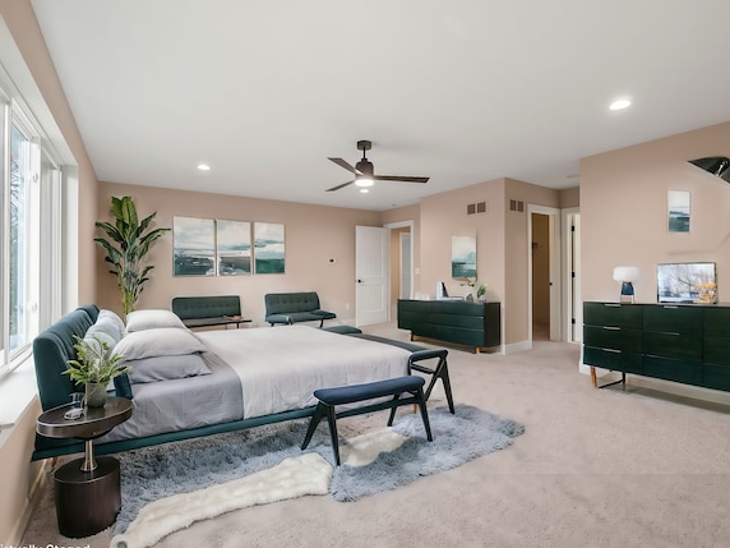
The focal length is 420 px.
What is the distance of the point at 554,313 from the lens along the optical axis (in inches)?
283

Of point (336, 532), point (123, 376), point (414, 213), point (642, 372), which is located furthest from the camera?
point (414, 213)

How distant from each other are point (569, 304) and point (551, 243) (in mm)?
1074

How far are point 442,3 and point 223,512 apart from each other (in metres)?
2.84

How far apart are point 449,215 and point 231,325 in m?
4.25

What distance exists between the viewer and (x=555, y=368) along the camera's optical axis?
515 centimetres

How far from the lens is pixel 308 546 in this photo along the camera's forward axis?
6.26 feet

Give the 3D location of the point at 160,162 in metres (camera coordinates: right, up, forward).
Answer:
(-2.63, 1.43, 5.53)

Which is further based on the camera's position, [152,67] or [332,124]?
[332,124]

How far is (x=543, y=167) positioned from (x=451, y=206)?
1796 millimetres

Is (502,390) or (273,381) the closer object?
(273,381)

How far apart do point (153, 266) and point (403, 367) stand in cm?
529

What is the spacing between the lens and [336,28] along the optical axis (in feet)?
8.03

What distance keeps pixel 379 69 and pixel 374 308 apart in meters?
6.93

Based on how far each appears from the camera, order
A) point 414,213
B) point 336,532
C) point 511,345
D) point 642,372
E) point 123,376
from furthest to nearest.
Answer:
point 414,213 > point 511,345 > point 642,372 > point 123,376 > point 336,532

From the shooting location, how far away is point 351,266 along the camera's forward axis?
9197mm

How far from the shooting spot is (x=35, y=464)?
242 cm

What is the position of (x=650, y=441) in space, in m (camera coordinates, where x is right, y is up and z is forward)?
(2.04, -1.20, 2.95)

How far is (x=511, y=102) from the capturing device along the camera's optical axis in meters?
3.43

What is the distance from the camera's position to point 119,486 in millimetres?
2158

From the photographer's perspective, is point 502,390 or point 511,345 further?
point 511,345

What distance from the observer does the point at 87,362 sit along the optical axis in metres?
2.12

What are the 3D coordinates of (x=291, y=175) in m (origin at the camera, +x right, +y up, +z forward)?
(-1.05, 1.43, 6.15)
